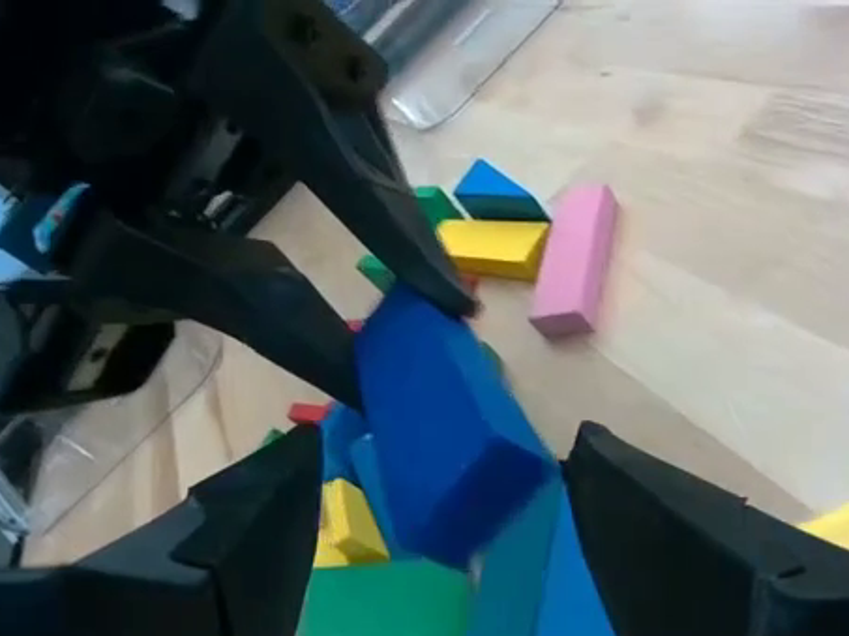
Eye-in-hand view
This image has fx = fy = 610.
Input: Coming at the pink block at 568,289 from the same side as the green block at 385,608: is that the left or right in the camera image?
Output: left
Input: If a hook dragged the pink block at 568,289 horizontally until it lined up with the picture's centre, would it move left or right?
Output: left
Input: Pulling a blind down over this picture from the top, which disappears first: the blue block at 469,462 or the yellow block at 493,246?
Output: the yellow block
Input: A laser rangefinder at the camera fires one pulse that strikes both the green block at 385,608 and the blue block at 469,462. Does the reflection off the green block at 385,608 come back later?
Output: yes
